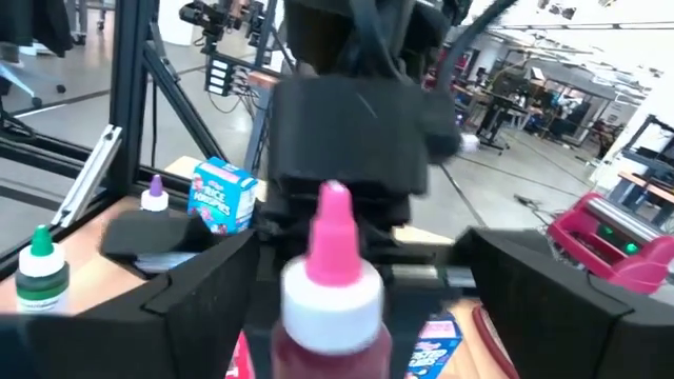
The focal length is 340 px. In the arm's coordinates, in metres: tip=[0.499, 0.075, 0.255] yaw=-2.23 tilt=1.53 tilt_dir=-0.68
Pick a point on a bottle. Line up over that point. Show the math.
Bottle: at (332, 300)
Going straight down, the gripper lands at: (368, 245)
Error right in the picture ≈ -0.011 m
Error up in the picture ≈ -0.025 m
Picture right, in the arm's axes = (cos(yaw), sin(yaw)) = (cos(-2.23), sin(-2.23)) = (-0.612, -0.790)
Picture up, in the arm's axes = (-sin(yaw), cos(yaw)) = (0.790, -0.612)
Move = error right × picture right + error up × picture up = -0.011 × (-0.612, -0.790) + (-0.025) × (0.790, -0.612) = (-0.013, 0.024) m
New position = tip + move = (0.499, 0.075) + (-0.013, 0.024) = (0.486, 0.099) m
Distance to move = √((-0.013)² + 0.024²) = 0.027 m
Lined up before the move (within 0.02 m)? 0.027 ≥ 0.02, so no
